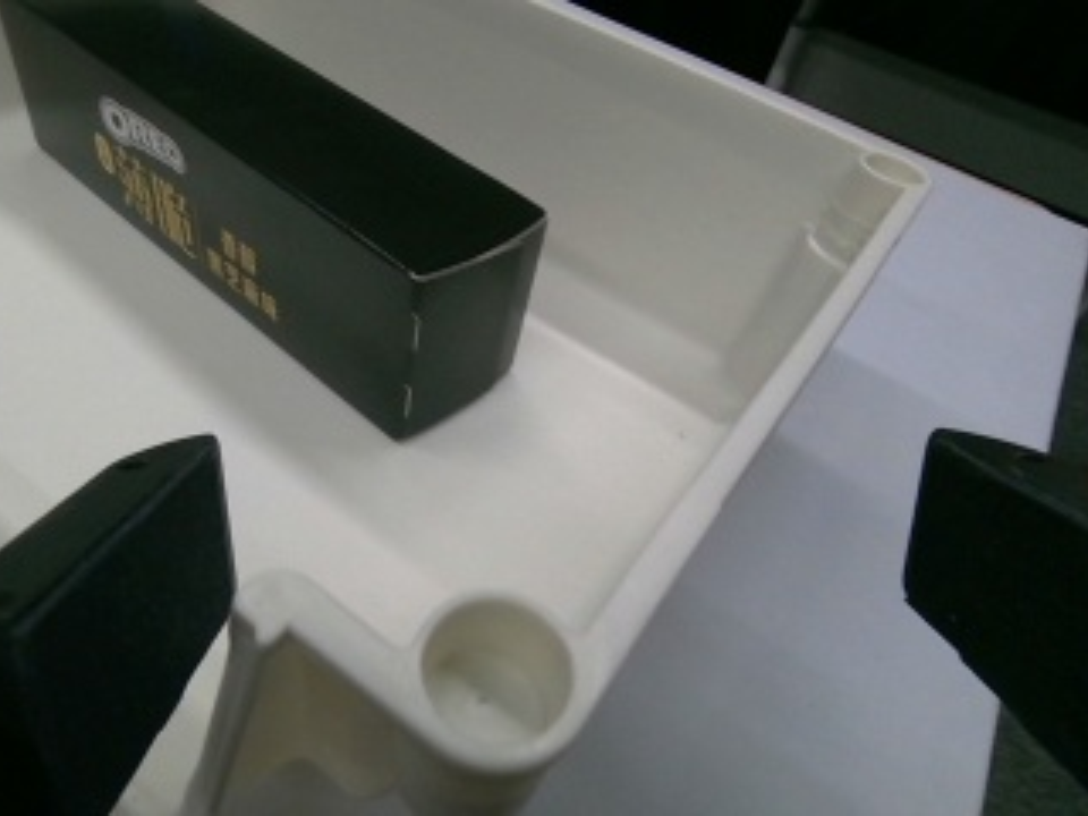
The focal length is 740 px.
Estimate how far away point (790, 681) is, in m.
0.178
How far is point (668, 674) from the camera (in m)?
0.174
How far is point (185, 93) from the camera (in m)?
0.195
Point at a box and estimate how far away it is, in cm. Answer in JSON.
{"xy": [348, 232], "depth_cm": 16.6}
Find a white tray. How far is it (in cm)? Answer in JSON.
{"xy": [11, 348], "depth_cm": 19.8}
